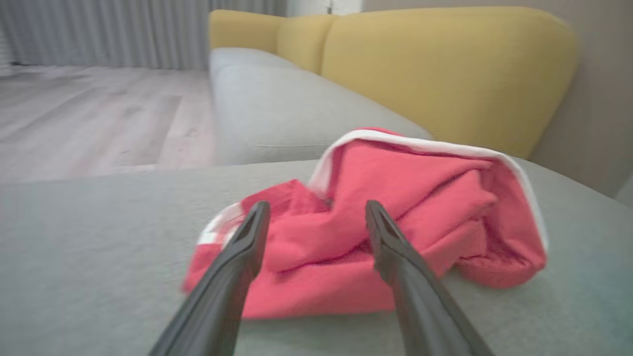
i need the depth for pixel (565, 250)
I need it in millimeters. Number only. 238
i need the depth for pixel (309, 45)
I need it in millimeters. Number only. 1570
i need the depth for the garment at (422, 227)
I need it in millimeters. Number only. 138
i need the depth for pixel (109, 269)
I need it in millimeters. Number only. 162
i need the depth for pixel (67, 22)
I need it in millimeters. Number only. 2362
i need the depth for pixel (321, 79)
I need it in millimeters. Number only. 1136
